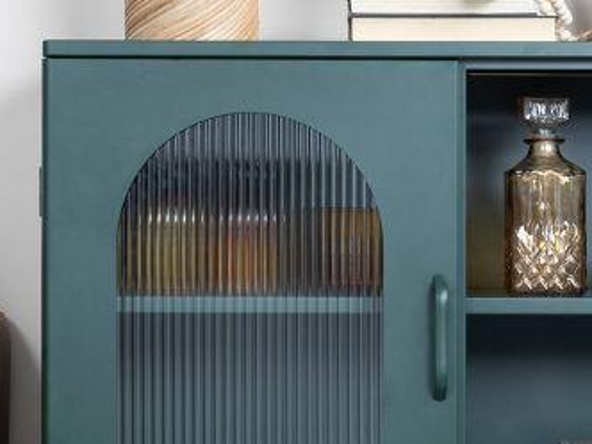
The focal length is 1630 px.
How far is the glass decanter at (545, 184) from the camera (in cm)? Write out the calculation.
Edge pixels: (545, 98), (544, 297)
True size ≈ 26.9 cm
Size in the image = √((545 - 544)² + (297 - 98)²) = 199 px
Depth = focal length × true size / size in the image = 1630 × 26.9 / 199 = 220.3 cm
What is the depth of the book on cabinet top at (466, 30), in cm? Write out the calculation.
Edge pixels: (349, 29), (556, 29)
True size ≈ 26.7 cm
Size in the image = 556 - 349 = 207 px
Depth = focal length × true size / size in the image = 1630 × 26.7 / 207 = 210.2 cm
